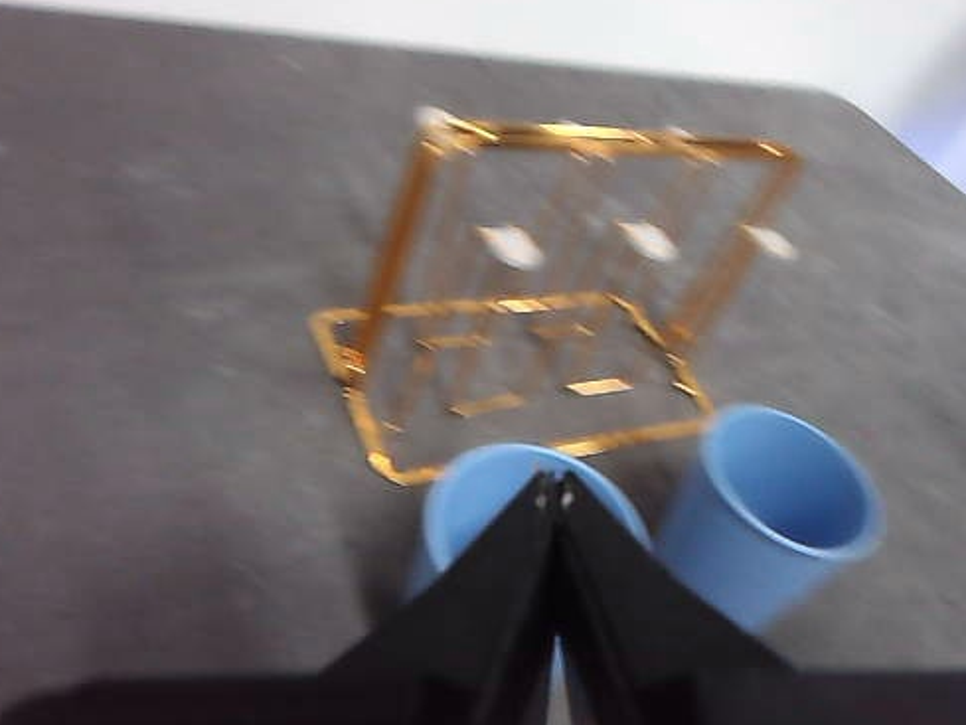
Along the tool axis, the blue cup @ x=779, y=508 sits beyond the tool tip by 265 mm.
Seen from the wrist camera, the blue cup @ x=779, y=508 is offset from the fingertips by 110 mm right.
